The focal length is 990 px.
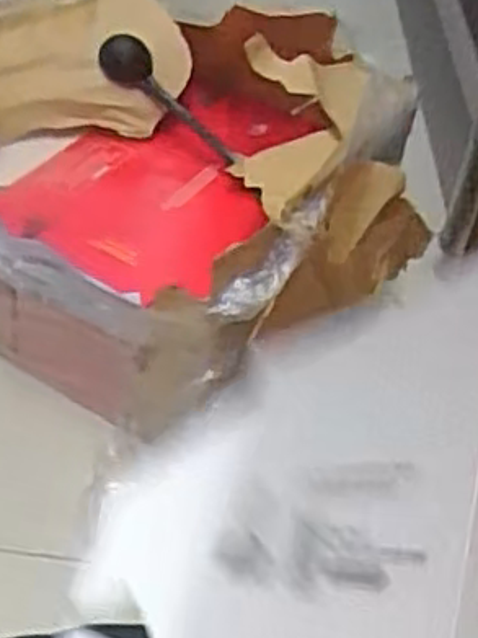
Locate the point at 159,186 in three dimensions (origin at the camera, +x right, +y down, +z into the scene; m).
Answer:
(-0.064, -0.105, 0.783)

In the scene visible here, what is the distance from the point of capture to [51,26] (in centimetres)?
81.2

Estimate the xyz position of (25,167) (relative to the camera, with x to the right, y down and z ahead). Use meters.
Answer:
(-0.173, -0.123, 0.784)

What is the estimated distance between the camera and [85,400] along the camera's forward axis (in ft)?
2.439

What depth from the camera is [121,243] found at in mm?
707

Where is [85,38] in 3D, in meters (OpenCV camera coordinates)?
(-0.130, -0.237, 0.822)

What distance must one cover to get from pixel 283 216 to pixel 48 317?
0.613 feet

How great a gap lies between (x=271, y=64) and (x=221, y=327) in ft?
0.703

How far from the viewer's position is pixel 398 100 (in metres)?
0.765

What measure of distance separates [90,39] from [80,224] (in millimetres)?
184

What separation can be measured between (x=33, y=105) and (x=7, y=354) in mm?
207

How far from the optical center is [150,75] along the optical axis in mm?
817

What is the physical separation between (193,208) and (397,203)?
15.3 cm

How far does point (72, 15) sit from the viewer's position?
0.839 metres

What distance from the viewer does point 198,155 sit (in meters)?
0.797

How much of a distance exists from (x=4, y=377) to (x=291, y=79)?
32.1cm

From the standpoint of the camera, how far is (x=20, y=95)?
80.1cm

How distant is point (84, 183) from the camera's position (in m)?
0.784
